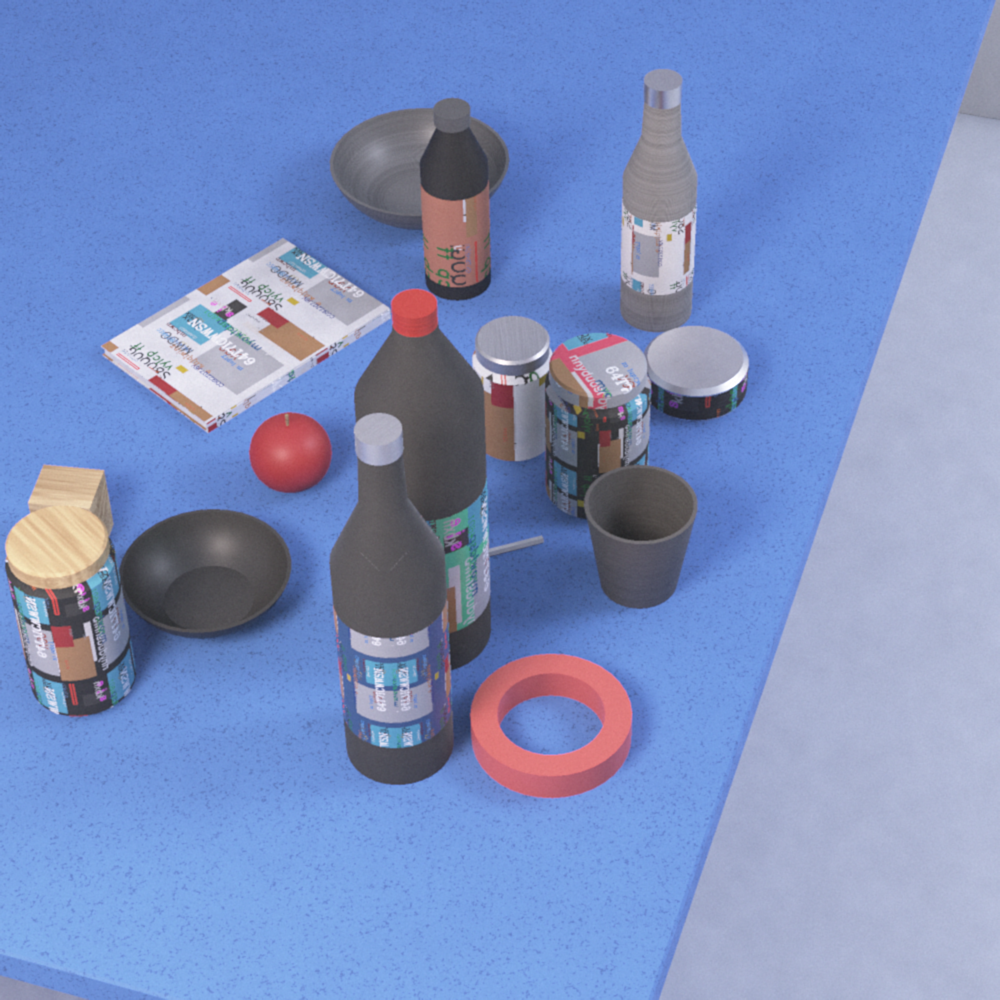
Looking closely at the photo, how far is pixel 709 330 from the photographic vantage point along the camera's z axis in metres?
2.059

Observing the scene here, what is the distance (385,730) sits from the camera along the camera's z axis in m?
1.729

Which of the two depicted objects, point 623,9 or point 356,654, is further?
point 623,9

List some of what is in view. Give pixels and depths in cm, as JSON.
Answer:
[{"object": "jar", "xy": [70, 610], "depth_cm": 173.7}, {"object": "book", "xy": [245, 334], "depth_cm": 210.4}]

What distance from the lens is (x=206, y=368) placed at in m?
2.074

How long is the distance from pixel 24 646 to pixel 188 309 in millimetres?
437

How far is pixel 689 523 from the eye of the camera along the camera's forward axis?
72.26 inches

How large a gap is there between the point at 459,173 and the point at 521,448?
241mm

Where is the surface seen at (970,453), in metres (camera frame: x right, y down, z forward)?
(0.553, -0.055, 2.990)

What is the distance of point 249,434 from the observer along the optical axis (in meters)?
2.031

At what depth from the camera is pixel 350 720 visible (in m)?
1.746

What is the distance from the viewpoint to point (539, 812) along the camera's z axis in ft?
5.740

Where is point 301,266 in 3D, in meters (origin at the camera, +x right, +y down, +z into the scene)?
(-0.169, -0.199, 2.167)

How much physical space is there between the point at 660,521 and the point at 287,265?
45.7 centimetres

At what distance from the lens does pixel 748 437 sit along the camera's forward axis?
2.018 meters

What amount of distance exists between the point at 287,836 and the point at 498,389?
0.403 m

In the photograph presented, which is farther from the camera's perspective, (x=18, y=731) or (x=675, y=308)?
(x=675, y=308)
